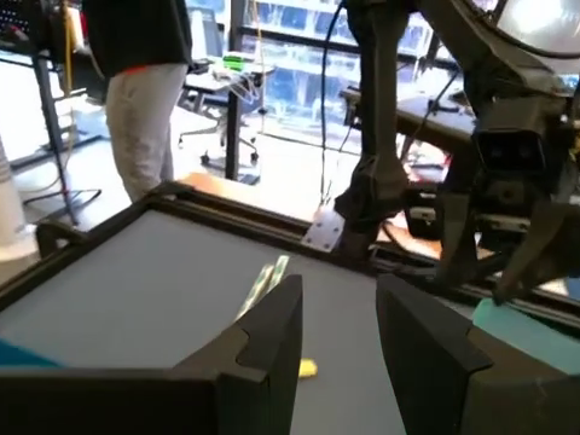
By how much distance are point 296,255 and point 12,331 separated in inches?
14.74

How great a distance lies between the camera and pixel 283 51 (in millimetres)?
3242

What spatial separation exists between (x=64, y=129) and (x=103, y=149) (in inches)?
12.13

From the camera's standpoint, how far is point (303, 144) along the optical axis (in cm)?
340.1

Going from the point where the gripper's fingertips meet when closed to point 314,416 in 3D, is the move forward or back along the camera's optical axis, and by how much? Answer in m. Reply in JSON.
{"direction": "forward", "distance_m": 0.283}

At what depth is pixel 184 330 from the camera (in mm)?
469

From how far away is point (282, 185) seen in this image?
8.851 feet

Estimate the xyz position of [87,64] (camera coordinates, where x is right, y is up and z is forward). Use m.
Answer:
(-1.100, 0.833, 2.156)

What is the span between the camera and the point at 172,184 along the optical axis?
0.739 meters

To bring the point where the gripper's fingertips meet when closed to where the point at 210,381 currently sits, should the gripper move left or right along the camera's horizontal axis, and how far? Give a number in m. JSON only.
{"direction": "left", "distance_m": 0.020}

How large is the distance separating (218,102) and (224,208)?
7.181 ft

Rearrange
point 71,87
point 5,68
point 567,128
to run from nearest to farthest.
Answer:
point 567,128 → point 71,87 → point 5,68

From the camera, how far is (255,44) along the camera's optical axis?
3.233 meters

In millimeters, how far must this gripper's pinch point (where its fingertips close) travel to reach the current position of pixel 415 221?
267

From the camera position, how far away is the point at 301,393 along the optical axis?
1.355 feet

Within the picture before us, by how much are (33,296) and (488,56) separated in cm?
57.6

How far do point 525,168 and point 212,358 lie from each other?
0.946 feet

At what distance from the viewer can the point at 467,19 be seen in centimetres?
38.5

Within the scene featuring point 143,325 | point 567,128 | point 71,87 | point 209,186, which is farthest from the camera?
point 71,87

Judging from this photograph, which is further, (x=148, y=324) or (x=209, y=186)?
(x=209, y=186)

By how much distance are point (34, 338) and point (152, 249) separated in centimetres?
19.8

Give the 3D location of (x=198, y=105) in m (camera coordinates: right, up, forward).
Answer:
(-0.671, 0.826, 2.917)

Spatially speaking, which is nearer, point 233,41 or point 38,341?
point 38,341

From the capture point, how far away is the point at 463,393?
0.060m

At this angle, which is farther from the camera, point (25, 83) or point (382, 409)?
point (25, 83)

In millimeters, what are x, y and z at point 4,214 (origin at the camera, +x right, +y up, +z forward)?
(-1286, 13, 1785)

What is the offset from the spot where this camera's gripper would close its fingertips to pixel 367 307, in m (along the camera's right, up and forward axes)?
(0.095, -0.104, 0.429)
